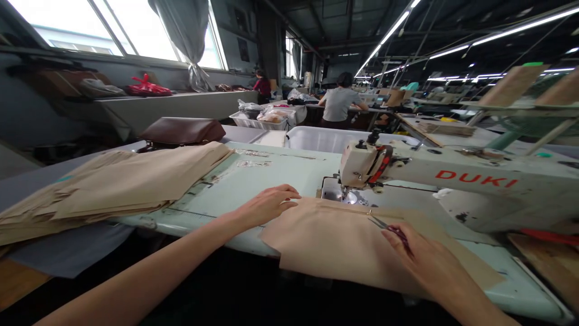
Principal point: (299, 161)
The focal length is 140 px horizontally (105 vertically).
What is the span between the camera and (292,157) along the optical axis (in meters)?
0.60

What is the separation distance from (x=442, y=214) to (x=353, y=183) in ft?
0.92

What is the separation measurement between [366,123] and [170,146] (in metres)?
2.48

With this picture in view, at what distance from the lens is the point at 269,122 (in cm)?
141.0

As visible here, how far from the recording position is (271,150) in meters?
0.65

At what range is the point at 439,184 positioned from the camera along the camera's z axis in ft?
0.84

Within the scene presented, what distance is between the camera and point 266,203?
24.0 cm

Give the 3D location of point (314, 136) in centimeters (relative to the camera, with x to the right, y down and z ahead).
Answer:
(14.3, -31.5, 131.6)

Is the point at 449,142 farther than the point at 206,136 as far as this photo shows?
Yes

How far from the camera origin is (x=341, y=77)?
1505mm

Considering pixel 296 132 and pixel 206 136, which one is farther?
pixel 296 132

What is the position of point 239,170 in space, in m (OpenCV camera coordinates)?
(-0.213, 0.038, 0.500)

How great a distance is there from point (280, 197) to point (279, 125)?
1377 millimetres

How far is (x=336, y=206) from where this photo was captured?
1.198 ft

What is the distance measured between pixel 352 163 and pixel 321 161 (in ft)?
1.00

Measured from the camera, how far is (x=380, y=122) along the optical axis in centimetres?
336.3

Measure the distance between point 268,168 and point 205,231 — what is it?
33.0cm

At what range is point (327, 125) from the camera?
1.82 m

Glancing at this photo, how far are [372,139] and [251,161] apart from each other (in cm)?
44.0

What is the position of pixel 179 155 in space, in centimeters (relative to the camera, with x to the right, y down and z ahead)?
(-42.0, -2.8, 48.6)
